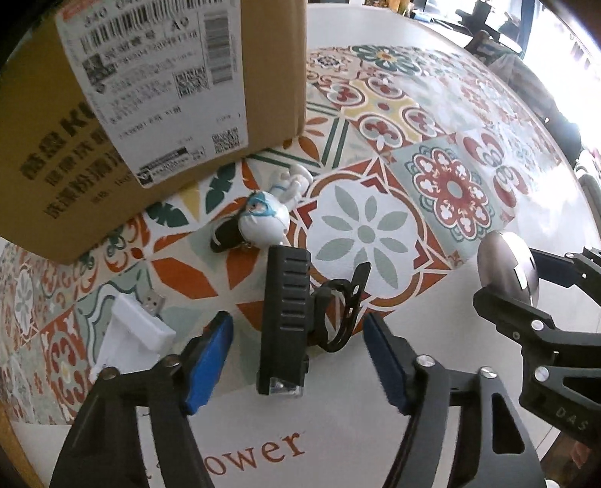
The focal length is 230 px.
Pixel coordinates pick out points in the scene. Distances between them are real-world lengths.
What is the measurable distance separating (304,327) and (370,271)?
5.7 centimetres

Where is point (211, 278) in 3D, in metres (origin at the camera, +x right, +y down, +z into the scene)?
(-0.053, 0.020, 0.132)

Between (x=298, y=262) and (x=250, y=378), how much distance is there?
73 mm

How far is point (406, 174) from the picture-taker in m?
0.16

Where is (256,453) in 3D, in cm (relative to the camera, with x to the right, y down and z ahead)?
(-2.6, 12.6, 9.6)

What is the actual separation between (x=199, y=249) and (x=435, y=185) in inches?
6.91

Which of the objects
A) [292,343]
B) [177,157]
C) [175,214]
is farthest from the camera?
[175,214]

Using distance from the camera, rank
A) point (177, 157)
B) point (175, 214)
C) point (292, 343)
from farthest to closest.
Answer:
point (175, 214) → point (177, 157) → point (292, 343)

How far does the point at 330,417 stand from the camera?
10.6 cm

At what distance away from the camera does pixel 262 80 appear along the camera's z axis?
0.333ft

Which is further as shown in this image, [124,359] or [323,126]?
[323,126]

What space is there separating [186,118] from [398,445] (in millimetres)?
229

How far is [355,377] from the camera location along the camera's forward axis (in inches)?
4.49

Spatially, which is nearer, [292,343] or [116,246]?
[292,343]

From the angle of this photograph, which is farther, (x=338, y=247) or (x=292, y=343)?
(x=338, y=247)

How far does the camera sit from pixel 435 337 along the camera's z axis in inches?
4.73

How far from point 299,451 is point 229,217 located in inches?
5.98

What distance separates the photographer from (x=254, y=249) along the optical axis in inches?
5.42

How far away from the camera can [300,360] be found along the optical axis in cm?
9.4

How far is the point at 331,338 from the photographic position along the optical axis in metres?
0.12

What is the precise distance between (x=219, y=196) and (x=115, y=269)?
3.84 inches

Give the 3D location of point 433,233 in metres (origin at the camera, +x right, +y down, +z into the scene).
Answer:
(0.091, -0.008, 0.142)

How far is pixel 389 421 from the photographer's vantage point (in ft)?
0.34
